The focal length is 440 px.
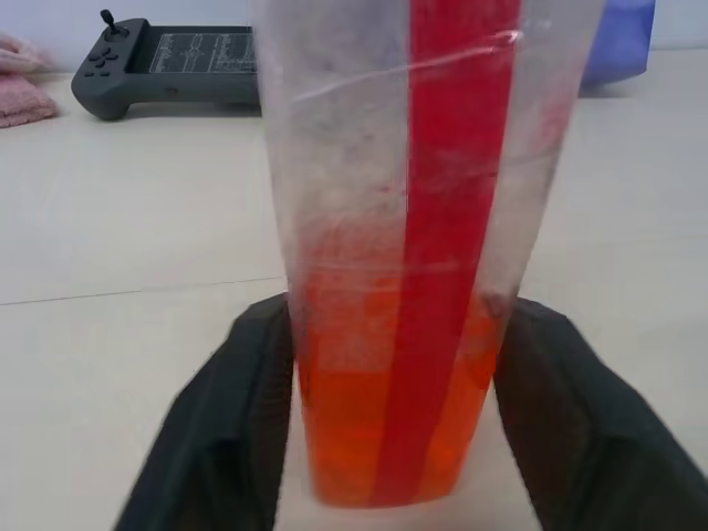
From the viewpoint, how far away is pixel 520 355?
0.076 meters

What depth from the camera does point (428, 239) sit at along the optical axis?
0.064 meters

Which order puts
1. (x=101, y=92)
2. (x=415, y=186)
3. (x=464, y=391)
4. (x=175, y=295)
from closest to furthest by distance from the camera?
(x=415, y=186)
(x=464, y=391)
(x=175, y=295)
(x=101, y=92)

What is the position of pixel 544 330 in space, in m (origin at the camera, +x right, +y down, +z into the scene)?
(0.031, 0.011, 0.074)

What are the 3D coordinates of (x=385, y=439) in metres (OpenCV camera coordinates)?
(0.005, 0.035, 0.088)

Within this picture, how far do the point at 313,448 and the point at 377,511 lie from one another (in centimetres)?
2.3

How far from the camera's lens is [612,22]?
35.9 cm

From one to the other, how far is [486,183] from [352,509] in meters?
0.082

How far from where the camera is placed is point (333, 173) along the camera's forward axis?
2.49 inches

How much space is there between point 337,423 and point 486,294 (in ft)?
0.128

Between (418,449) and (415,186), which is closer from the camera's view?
(415,186)

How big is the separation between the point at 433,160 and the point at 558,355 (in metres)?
0.036

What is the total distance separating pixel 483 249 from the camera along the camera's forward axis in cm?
6.7

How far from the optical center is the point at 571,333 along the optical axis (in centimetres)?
7.4

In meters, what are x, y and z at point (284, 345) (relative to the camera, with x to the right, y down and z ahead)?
(-0.013, 0.014, 0.080)

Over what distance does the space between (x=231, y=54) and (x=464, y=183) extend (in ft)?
1.159

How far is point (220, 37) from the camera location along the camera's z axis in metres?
0.365

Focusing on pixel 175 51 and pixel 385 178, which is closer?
pixel 385 178

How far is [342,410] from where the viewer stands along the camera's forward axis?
0.275ft

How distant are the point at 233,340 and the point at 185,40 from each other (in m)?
0.373

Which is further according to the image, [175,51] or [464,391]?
[175,51]

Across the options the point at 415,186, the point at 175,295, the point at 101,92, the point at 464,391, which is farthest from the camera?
the point at 101,92

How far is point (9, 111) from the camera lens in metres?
0.340
